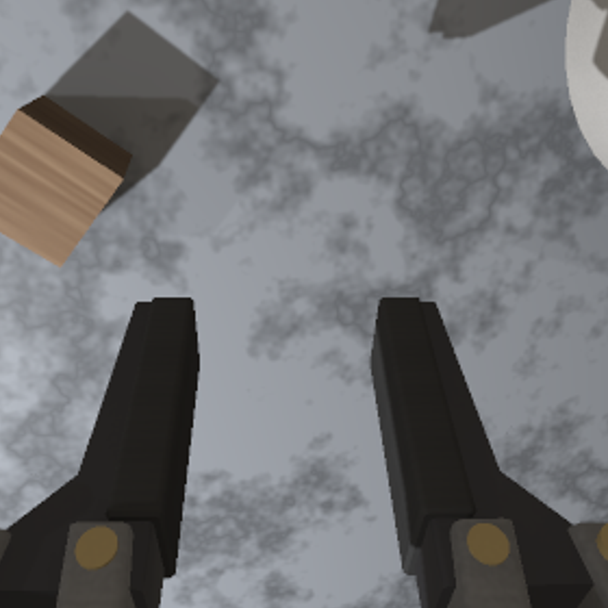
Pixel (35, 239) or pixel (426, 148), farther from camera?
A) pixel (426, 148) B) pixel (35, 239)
A) pixel (426, 148)
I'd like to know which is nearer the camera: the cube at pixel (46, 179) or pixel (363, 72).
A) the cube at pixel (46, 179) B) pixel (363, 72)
A) the cube at pixel (46, 179)
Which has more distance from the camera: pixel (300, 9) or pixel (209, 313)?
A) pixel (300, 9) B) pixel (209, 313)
B) pixel (209, 313)
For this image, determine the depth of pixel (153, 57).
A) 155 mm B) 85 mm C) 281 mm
A) 155 mm
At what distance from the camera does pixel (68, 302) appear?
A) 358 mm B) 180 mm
B) 180 mm
